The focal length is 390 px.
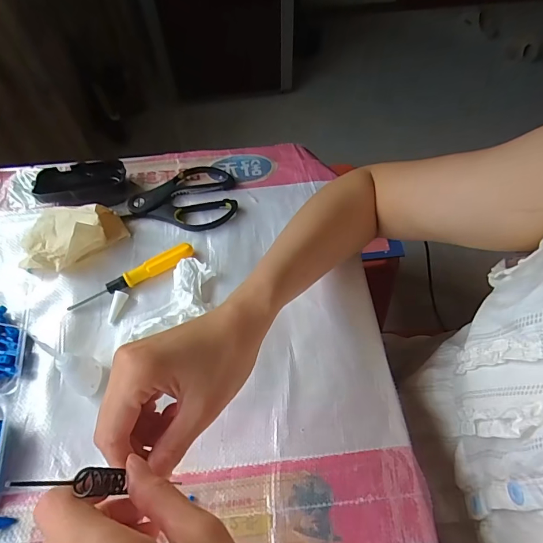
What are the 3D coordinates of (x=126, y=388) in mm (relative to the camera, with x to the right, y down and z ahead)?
(-83, 67, 225)

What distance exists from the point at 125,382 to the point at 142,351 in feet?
0.06

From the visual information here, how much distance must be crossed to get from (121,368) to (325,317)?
0.763ft

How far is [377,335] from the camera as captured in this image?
1.308ft

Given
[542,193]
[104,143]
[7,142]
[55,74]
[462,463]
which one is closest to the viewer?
[542,193]

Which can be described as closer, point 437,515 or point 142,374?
point 142,374

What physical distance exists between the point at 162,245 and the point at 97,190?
0.12 m

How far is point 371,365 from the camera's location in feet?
1.28

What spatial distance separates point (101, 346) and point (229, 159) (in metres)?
0.29

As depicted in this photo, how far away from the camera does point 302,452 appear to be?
1.154ft

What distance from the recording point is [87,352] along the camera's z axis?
1.331 feet

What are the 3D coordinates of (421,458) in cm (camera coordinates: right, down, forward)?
(16.7, 20.9, 44.1)

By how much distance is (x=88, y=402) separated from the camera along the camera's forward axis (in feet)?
1.25

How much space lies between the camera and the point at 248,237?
1.555 feet

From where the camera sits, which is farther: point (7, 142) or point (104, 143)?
point (104, 143)

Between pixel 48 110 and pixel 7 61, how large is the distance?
0.17 metres

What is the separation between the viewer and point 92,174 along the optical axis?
520 mm

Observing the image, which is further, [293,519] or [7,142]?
[7,142]

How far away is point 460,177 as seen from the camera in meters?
0.32

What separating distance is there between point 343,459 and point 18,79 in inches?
55.27

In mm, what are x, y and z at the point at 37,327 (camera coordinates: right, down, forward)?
(-249, 59, 420)

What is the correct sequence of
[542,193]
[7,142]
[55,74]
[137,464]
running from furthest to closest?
[55,74] → [7,142] → [542,193] → [137,464]

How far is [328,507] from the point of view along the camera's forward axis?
0.33 metres
